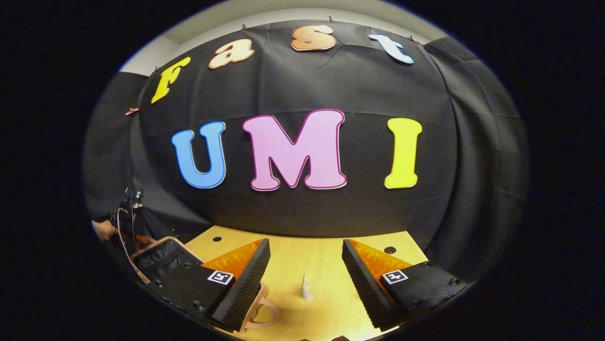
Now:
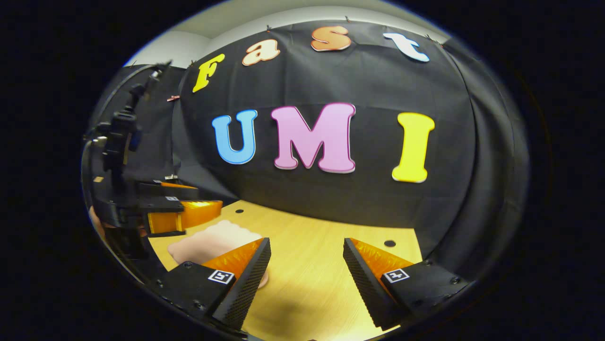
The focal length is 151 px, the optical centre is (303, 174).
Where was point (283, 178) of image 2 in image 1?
[263, 201]
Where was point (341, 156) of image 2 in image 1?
[330, 170]
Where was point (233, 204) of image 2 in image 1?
[208, 231]
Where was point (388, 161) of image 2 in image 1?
[380, 170]
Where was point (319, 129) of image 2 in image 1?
[304, 141]
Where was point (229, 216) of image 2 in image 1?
[207, 245]
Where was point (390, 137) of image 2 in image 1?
[380, 144]
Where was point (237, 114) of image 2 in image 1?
[201, 128]
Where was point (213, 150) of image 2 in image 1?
[176, 174]
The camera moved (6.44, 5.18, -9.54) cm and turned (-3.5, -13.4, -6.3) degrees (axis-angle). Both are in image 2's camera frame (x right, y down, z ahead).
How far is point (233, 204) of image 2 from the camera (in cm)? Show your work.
Same point in image 1: (208, 231)
Lens distortion: too large to triangulate
Estimated depth: about 94.8 cm
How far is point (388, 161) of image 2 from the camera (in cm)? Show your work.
Same point in image 1: (380, 170)
Lens distortion: too large to triangulate
Estimated depth: about 52.8 cm
